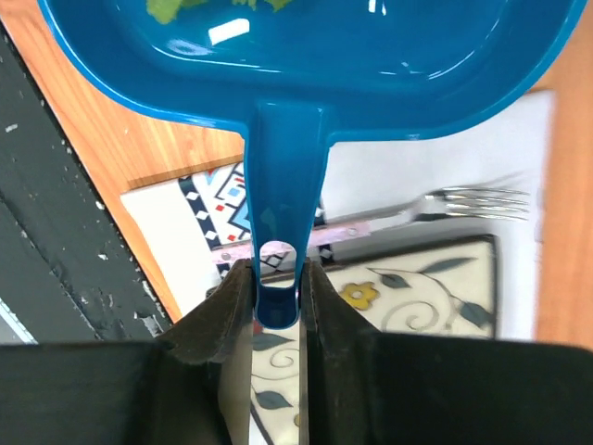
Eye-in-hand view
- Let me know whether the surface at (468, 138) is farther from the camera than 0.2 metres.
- yes
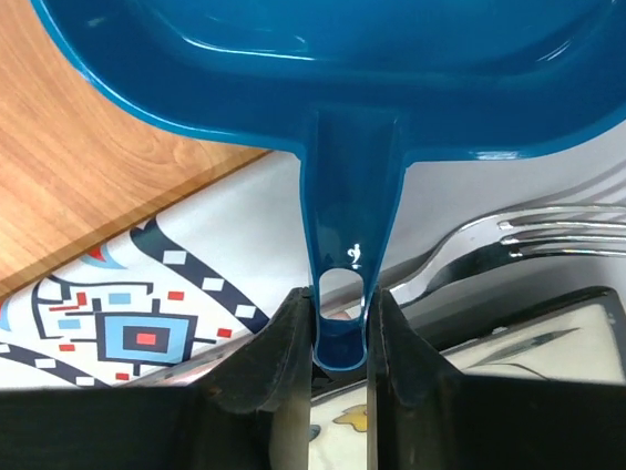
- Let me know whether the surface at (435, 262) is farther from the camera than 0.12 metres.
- yes
